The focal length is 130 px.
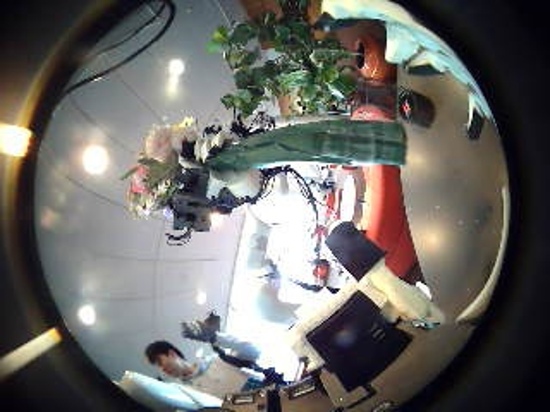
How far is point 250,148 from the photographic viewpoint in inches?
5.14

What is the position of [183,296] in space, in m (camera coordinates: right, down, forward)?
(-1.421, 1.520, 1.552)

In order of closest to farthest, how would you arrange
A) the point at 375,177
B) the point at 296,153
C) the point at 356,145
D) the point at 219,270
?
1. the point at 356,145
2. the point at 296,153
3. the point at 375,177
4. the point at 219,270

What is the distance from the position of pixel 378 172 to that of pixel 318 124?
1051mm

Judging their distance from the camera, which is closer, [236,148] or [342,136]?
[342,136]

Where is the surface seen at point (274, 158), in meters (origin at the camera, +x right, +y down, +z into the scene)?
(0.004, -0.045, 0.129)

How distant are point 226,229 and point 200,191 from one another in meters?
2.85

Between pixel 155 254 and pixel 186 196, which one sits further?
pixel 155 254

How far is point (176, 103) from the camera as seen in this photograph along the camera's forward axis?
1232 millimetres

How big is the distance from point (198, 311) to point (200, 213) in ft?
9.47

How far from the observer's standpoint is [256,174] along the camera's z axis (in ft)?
0.58

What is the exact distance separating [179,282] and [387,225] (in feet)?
8.64

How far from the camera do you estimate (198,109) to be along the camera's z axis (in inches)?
64.07

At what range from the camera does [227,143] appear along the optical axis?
147mm

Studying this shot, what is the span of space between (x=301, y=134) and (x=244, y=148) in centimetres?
6.2

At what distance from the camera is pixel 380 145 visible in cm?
7.7

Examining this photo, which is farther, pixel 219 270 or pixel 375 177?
pixel 219 270

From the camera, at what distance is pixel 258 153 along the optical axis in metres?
0.13

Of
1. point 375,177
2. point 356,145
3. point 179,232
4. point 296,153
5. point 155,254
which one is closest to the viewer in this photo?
point 356,145

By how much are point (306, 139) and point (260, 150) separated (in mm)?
47

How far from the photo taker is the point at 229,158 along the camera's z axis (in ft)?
0.47

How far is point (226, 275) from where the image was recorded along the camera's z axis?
2754 mm

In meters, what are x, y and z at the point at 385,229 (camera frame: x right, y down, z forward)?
(0.840, 0.192, 0.734)
